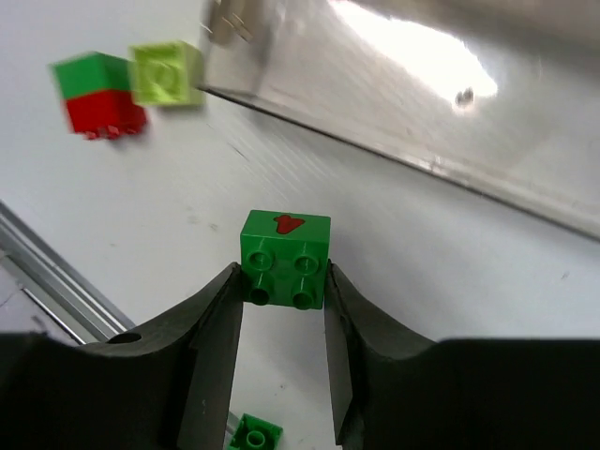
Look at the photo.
### Work out how far the spot at pixel (277, 272) is from the camera's viewpoint.
13.2 centimeters.

### Find the distance between the spot at pixel (227, 89) and the camera.
21.7 centimeters.

### depth of the spot at pixel (121, 208)
25.4 centimeters.

### The spot at pixel (472, 303) is how far from the camera?
21.8 centimeters.

